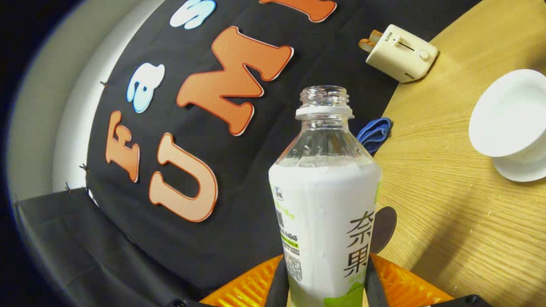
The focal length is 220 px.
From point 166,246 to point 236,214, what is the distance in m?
0.411

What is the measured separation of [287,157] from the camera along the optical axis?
99 millimetres

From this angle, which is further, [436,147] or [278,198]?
[436,147]

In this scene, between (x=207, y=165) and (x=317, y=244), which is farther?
(x=207, y=165)

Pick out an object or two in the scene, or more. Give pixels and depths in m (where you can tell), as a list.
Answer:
- bench (497,236): 0.079 m
- dark round coaster (385,226): 0.267 m
- water bottle (327,216)
- teacup (515,116)

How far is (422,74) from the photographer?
0.414 meters

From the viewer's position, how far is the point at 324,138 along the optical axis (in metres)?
0.097

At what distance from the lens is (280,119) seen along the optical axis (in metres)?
0.660

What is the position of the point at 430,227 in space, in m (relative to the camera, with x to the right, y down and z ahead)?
(0.167, 0.092, 0.171)

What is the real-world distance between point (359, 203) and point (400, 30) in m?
0.589

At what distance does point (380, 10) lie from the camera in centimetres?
48.4

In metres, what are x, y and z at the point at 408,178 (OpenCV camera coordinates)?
(0.211, 0.043, 0.281)

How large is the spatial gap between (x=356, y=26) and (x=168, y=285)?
1.269 meters

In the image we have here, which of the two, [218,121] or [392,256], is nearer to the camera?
[392,256]

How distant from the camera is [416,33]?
18.46 inches

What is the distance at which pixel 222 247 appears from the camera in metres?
0.710

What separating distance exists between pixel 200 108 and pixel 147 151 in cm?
32.8

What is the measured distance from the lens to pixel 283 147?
2.163ft
